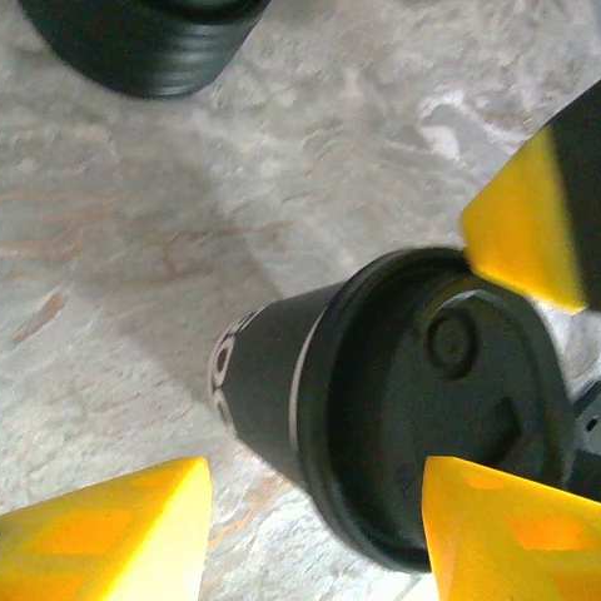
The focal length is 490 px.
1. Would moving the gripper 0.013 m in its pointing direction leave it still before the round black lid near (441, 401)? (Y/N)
Y
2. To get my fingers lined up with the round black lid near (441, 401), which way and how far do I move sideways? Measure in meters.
0.030 m right
